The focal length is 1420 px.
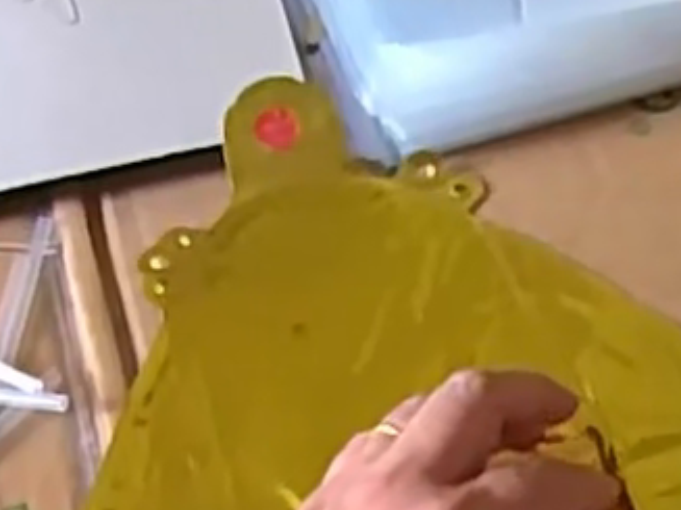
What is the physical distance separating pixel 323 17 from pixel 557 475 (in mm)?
241

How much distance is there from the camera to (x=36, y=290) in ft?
1.66

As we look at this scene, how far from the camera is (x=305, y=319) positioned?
477 millimetres

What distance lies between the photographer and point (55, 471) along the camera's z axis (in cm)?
45.4

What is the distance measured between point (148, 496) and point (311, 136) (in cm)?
15.1

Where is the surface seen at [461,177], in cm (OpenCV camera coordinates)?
(4.4, -2.8, 52.1)

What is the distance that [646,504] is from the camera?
0.43m

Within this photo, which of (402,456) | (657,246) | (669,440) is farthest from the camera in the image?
(657,246)

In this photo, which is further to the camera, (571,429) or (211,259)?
(211,259)

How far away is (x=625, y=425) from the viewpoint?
1.455ft

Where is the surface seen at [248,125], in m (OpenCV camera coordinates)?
(-0.034, -0.047, 0.524)

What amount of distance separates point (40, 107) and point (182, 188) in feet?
0.24

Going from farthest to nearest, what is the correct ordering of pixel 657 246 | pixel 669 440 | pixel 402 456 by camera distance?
pixel 657 246, pixel 669 440, pixel 402 456

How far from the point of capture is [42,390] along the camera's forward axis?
470 mm

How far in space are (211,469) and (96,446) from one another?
4.3 cm

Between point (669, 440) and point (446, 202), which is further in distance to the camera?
point (446, 202)

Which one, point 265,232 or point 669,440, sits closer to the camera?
point 669,440

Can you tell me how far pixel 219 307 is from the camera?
1.595ft

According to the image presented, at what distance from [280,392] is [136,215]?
0.346ft

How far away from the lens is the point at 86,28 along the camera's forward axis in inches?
22.80

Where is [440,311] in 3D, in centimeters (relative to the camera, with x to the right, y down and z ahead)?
(3.4, 1.9, 47.9)

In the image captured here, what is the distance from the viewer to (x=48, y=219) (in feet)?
1.74
